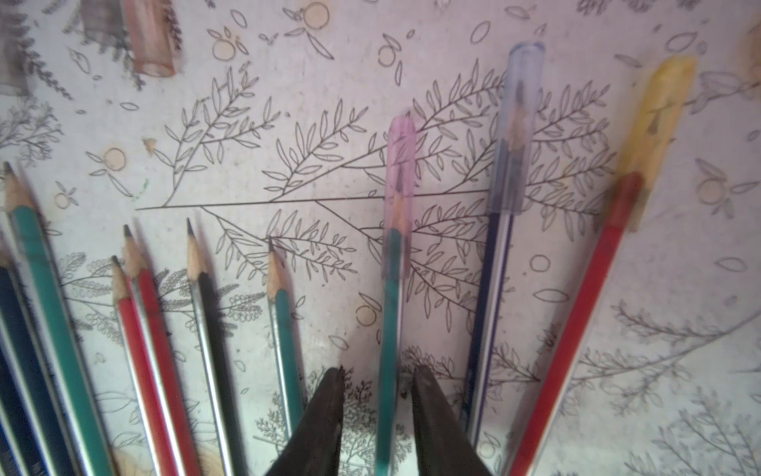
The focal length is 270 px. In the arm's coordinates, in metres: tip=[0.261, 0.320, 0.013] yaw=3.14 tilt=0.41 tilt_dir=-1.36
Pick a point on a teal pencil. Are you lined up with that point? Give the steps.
Teal pencil: pixel (389, 329)
Spot straight below the gripper: (378, 383)
Offset right in the picture ≈ 0.004 m
Offset up in the picture ≈ 0.019 m
Picture right, in the arm's axes = (cos(yaw), sin(yaw)) = (cos(3.14), sin(3.14)) = (-1.000, 0.002)
Picture up, in the arm's axes = (-sin(yaw), cos(yaw)) = (-0.002, -1.000)
Move = offset right × picture right + offset up × picture up = 0.004 × (-1.000, 0.002) + 0.019 × (-0.002, -1.000) = (-0.004, -0.019) m
Goal = tip + move = (0.261, 0.320) + (-0.004, -0.019) = (0.257, 0.301) m
Length of the move = √((-0.004)² + (-0.019)²) = 0.019 m
Lined up (within 0.02 m)? 0.019 < 0.02, so yes
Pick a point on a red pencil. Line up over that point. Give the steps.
Red pencil: pixel (569, 329)
Spot straight below the gripper: (378, 383)
Offset right in the picture ≈ 0.065 m
Offset up in the picture ≈ 0.021 m
Picture right, in the arm's axes = (cos(yaw), sin(yaw)) = (cos(3.14), sin(3.14)) = (-1.000, 0.002)
Picture up, in the arm's axes = (-sin(yaw), cos(yaw)) = (-0.002, -1.000)
Move = offset right × picture right + offset up × picture up = 0.065 × (-1.000, 0.002) + 0.021 × (-0.002, -1.000) = (-0.065, -0.021) m
Goal = tip + move = (0.261, 0.320) + (-0.065, -0.021) = (0.196, 0.299) m
Length of the move = √((-0.065)² + (-0.021)²) = 0.068 m
Lined up to begin with (within 0.02 m)? 0.068 ≥ 0.02, so no
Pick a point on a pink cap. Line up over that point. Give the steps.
Pink cap: pixel (400, 164)
Spot straight below the gripper: (378, 383)
Offset right in the picture ≈ 0.007 m
Offset up in the picture ≈ 0.073 m
Picture right, in the arm's axes = (cos(yaw), sin(yaw)) = (cos(3.14), sin(3.14)) = (-1.000, 0.002)
Picture up, in the arm's axes = (-sin(yaw), cos(yaw)) = (-0.002, -1.000)
Move = offset right × picture right + offset up × picture up = 0.007 × (-1.000, 0.002) + 0.073 × (-0.002, -1.000) = (-0.007, -0.073) m
Goal = tip + move = (0.261, 0.320) + (-0.007, -0.073) = (0.254, 0.247) m
Length of the move = √((-0.007)² + (-0.073)²) = 0.073 m
Lined up to begin with (within 0.02 m)? 0.073 ≥ 0.02, so no
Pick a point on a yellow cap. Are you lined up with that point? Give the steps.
Yellow cap: pixel (658, 124)
Spot straight below the gripper: (378, 383)
Offset right in the picture ≈ 0.086 m
Offset up in the picture ≈ 0.083 m
Picture right, in the arm's axes = (cos(yaw), sin(yaw)) = (cos(3.14), sin(3.14)) = (-1.000, 0.002)
Picture up, in the arm's axes = (-sin(yaw), cos(yaw)) = (-0.002, -1.000)
Move = offset right × picture right + offset up × picture up = 0.086 × (-1.000, 0.002) + 0.083 × (-0.002, -1.000) = (-0.086, -0.083) m
Goal = tip + move = (0.261, 0.320) + (-0.086, -0.083) = (0.175, 0.237) m
Length of the move = √((-0.086)² + (-0.083)²) = 0.120 m
Lined up (within 0.02 m)? 0.120 ≥ 0.02, so no
